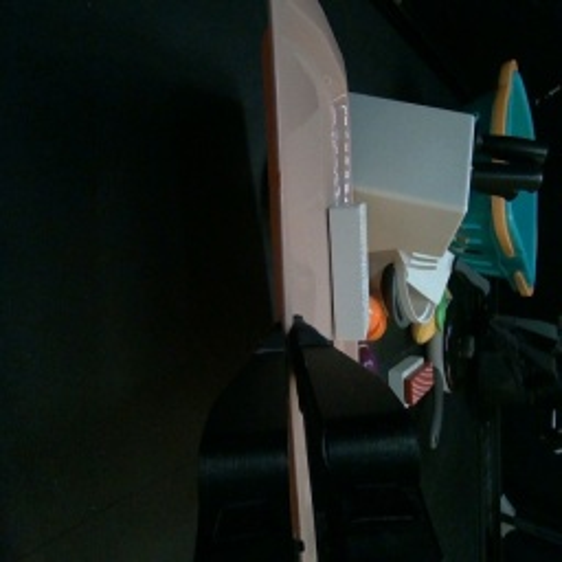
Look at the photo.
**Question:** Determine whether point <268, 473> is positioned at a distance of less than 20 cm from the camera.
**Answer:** yes

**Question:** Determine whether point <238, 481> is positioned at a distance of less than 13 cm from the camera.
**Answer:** yes

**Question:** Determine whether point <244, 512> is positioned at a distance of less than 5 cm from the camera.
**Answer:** no

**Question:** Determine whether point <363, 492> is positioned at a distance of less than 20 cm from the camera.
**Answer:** yes

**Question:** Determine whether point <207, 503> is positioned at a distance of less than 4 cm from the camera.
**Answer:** no

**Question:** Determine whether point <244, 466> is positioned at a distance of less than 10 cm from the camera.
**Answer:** yes

